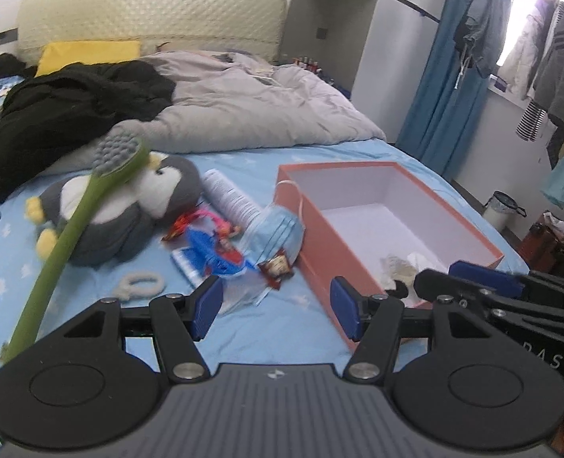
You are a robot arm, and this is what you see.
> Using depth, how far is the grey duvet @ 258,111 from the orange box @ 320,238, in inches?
19.4
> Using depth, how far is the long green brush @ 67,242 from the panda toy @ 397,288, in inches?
19.6
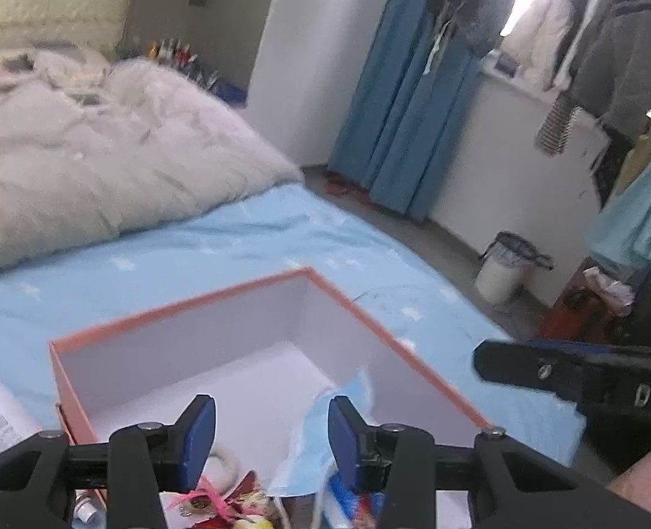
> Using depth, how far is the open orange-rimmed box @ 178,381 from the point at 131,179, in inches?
14.1
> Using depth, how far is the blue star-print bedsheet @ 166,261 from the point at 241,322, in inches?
8.3
